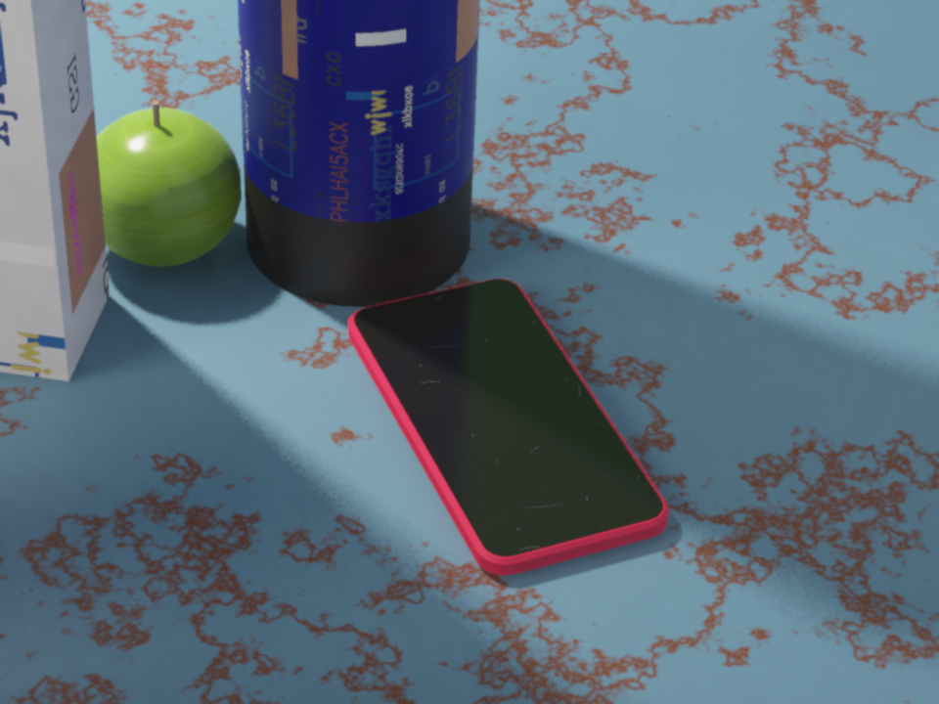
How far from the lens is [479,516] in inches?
31.61

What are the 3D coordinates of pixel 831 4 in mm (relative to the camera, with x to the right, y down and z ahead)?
(165, -158, 1083)

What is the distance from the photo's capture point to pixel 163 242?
2.914 ft

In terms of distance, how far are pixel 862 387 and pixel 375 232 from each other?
18.8cm

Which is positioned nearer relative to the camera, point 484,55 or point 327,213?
point 327,213

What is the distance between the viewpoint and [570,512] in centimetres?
80.6

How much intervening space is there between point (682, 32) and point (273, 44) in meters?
0.276

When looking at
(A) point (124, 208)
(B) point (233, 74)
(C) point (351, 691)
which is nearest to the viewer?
(C) point (351, 691)

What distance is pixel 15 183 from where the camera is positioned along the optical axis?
809 millimetres

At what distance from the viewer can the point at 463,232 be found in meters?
0.913

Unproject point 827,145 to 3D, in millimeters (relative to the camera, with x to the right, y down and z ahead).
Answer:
(150, -86, 995)

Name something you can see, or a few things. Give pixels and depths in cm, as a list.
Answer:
- phone [506, 427]: 83.8 cm

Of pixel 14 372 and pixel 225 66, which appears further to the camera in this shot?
pixel 225 66

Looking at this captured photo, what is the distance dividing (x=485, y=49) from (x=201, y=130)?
0.190 m

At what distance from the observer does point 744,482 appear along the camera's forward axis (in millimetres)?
832

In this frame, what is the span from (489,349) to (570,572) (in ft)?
0.360

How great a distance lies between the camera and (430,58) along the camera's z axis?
33.13 inches

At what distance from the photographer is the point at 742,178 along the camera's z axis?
3.197ft
